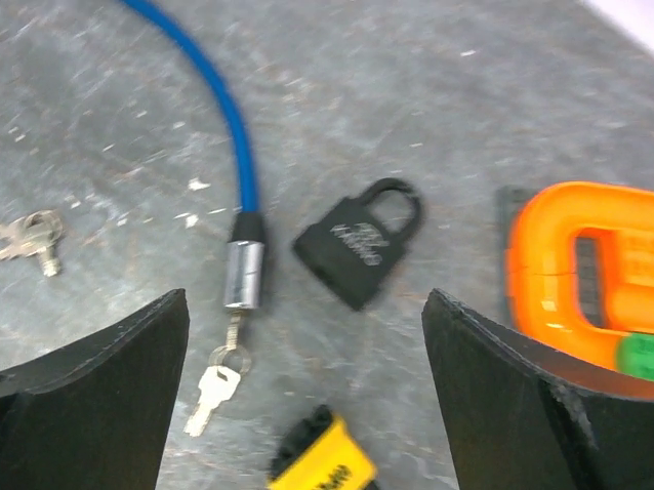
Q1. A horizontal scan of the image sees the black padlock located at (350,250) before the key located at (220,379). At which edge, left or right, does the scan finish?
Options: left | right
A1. left

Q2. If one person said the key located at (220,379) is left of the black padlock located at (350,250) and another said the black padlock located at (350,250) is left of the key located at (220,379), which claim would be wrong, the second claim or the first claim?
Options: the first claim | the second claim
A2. the second claim

